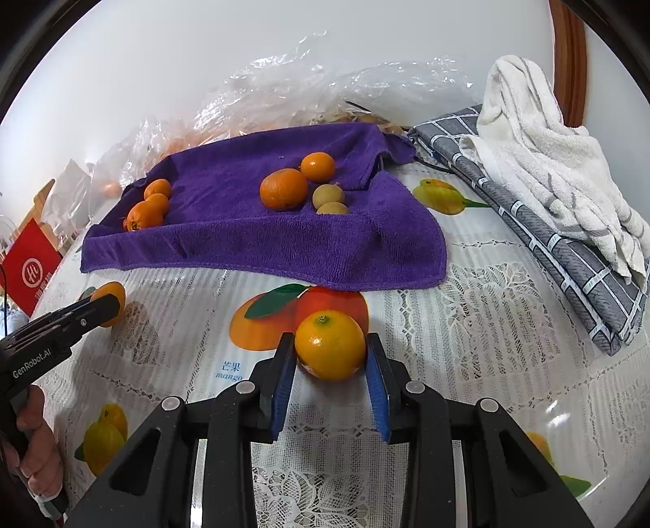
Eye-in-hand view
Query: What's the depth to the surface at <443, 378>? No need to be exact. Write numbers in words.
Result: Eleven centimetres
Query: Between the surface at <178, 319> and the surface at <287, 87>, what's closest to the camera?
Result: The surface at <178, 319>
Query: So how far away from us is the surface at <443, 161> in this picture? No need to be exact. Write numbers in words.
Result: Twenty-four centimetres
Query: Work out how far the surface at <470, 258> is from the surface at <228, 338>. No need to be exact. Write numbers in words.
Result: Seventeen centimetres
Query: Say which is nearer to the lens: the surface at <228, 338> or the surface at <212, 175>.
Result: The surface at <228, 338>
